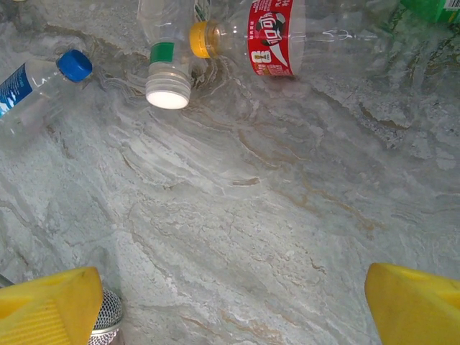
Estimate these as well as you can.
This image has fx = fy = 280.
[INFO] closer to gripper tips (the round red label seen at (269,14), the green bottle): The round red label
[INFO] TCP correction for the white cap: Left by 2.2 inches and up by 1.3 inches
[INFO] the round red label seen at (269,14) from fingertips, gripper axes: Right by 1.1 inches, up by 3.5 inches and forward by 6.2 inches
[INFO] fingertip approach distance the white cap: 7.2 inches
